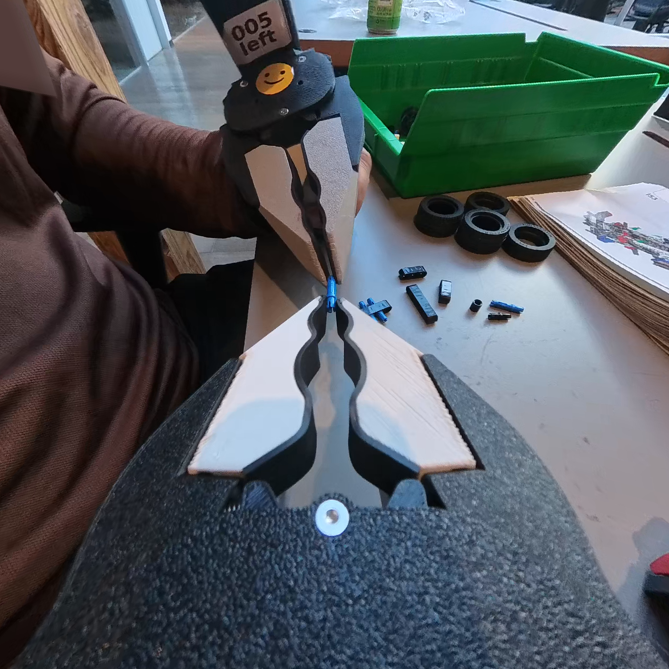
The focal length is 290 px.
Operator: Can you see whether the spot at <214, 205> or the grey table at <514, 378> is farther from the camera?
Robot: the spot at <214, 205>
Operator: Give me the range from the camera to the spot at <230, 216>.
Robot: about 28.4cm
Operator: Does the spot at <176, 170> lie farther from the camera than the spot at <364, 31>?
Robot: no
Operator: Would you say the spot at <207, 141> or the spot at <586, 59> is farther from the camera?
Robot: the spot at <586, 59>
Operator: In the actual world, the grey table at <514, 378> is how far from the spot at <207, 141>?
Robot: about 32.0cm
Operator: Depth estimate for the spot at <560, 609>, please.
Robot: about 4.2cm
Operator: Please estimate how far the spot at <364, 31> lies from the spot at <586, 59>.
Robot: about 36.4cm
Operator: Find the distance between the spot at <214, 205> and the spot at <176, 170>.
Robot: about 4.4cm
